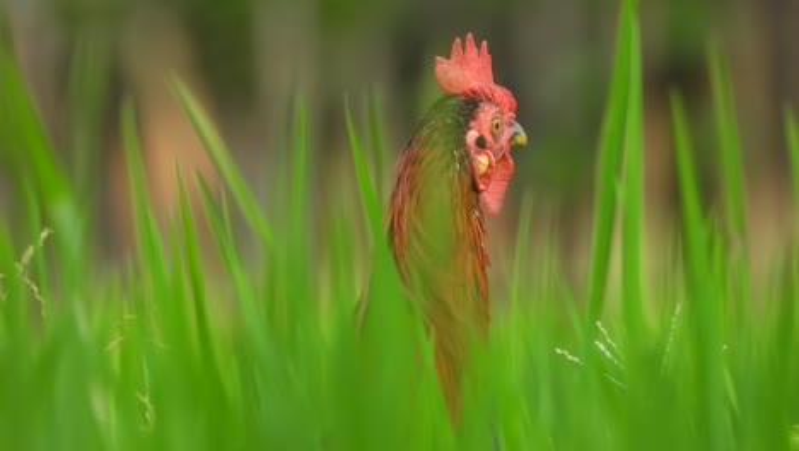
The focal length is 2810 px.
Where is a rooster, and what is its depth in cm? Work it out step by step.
Pixel: (454, 205)
Edges: (454, 424), (468, 35)
Apparent size = sqrt((468 - 454)^2 + (424 - 35)^2) = 389 px
Physical size: about 29.0 cm
Depth = focal length * physical size / apparent size = 2810 * 29.0 / 389 = 209.5 cm
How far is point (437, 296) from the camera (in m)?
2.018
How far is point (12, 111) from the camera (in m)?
1.878
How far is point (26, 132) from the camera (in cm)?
186.3
